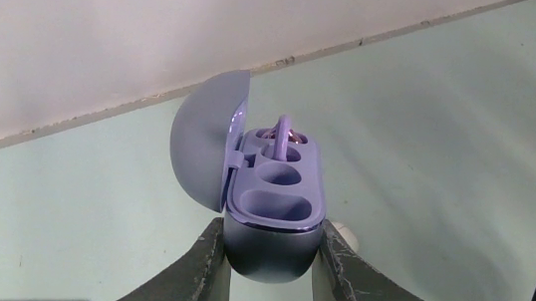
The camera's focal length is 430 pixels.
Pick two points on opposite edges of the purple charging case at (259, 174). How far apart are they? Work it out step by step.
Real size: about 4.2 cm
Edges: (208, 207), (313, 140)
Size in pixels = sqrt((313 - 208)^2 + (207 - 140)^2) = 125 px
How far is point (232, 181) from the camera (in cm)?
12.7
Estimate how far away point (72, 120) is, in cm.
58.3
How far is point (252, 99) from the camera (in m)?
0.613
